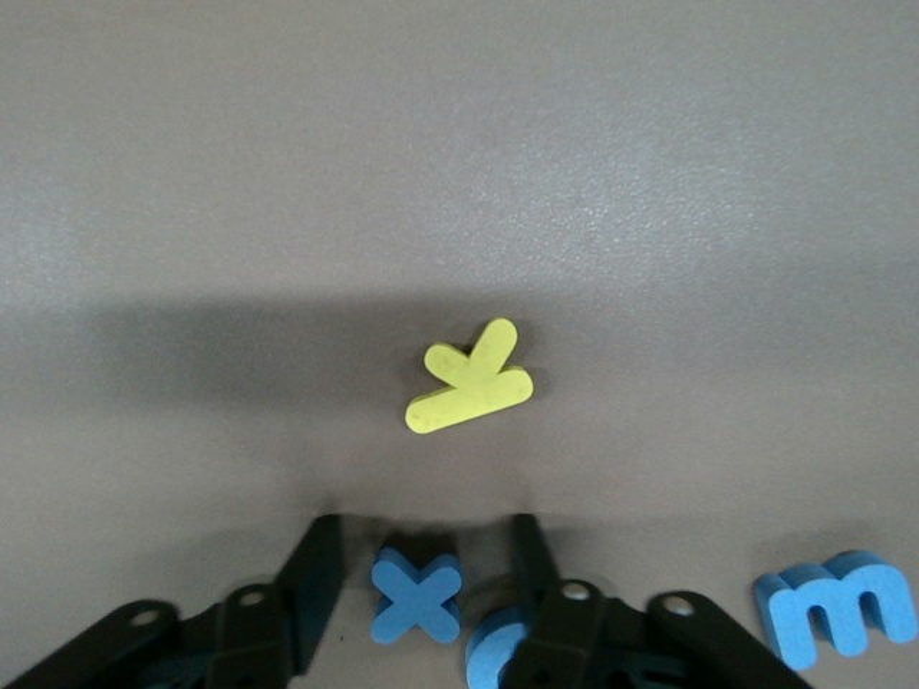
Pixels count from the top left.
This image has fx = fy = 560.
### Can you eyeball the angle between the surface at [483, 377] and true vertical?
About 88 degrees

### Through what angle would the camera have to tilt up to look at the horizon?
About 84 degrees

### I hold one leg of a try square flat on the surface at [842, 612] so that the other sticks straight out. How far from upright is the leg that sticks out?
About 1 degree

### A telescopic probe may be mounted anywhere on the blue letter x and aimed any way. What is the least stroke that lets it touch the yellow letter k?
About 34 millimetres

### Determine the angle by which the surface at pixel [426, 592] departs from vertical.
About 90 degrees

